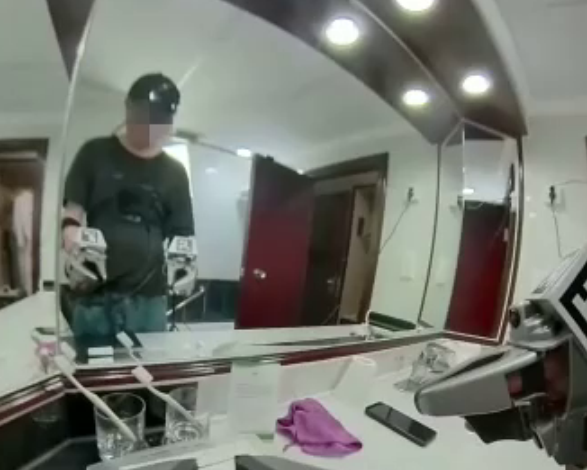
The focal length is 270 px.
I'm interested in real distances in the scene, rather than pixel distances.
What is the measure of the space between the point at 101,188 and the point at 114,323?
487 millimetres

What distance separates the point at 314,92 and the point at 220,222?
1.353m

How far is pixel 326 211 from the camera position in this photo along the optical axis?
2.722m

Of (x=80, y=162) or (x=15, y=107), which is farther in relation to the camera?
(x=15, y=107)

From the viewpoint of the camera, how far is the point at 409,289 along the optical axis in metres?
1.698

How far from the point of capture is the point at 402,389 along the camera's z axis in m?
0.764

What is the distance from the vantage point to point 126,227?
0.821 m

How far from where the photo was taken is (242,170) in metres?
2.597

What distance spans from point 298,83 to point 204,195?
4.025 feet

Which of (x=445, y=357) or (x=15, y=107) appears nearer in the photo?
(x=445, y=357)

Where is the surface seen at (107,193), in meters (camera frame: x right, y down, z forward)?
(-0.584, -0.170, 0.771)

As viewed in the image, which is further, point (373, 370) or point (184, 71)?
point (184, 71)

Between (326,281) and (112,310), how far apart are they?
2.493 meters

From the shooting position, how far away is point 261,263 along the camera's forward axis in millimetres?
2021

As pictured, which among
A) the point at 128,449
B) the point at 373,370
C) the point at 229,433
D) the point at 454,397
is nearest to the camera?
the point at 454,397

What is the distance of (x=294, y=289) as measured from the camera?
7.588 ft

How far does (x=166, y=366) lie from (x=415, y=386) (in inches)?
31.83

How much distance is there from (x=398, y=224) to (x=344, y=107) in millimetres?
807

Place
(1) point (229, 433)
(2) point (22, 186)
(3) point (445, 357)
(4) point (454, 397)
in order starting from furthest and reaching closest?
(2) point (22, 186), (3) point (445, 357), (1) point (229, 433), (4) point (454, 397)

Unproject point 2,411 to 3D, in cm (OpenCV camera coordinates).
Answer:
(-33.4, 18.7, 15.0)

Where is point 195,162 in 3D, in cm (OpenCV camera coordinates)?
(-80.4, -65.1, 230.0)

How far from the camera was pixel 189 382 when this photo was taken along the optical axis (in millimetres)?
394

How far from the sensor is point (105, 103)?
148.2 centimetres
